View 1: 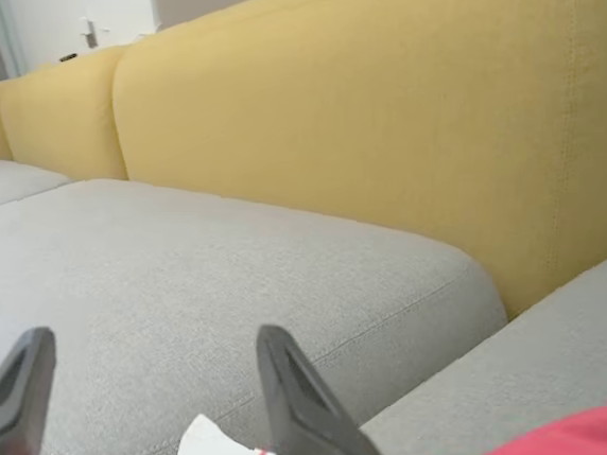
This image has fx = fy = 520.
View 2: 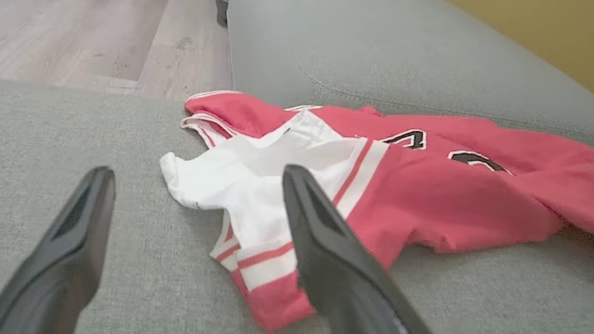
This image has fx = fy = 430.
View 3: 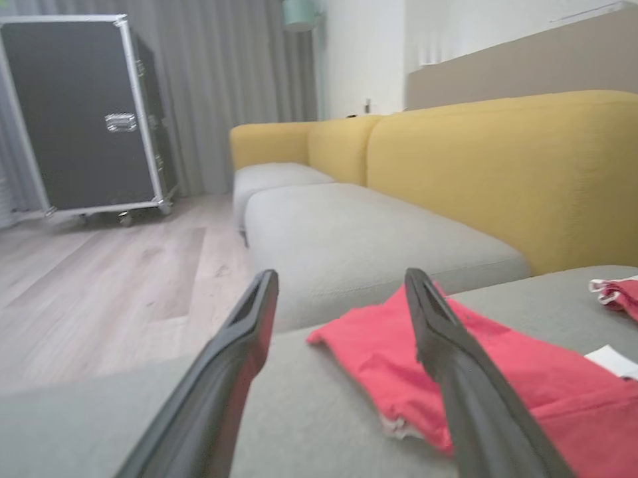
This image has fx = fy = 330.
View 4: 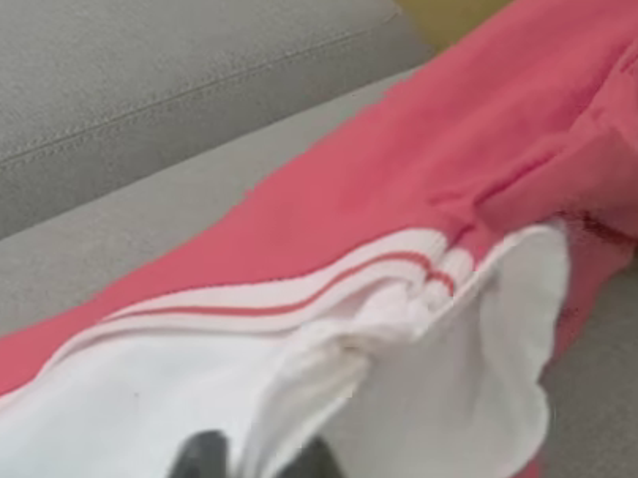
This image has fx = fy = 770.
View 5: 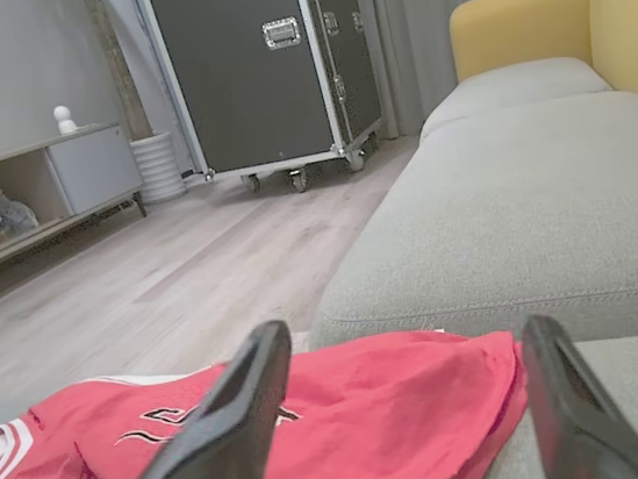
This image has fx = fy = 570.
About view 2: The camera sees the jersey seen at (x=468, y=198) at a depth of 28.3 cm.
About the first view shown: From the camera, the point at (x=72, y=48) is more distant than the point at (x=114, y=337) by 167.6 cm.
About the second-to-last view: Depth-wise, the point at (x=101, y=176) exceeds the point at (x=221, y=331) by 34.0 cm.
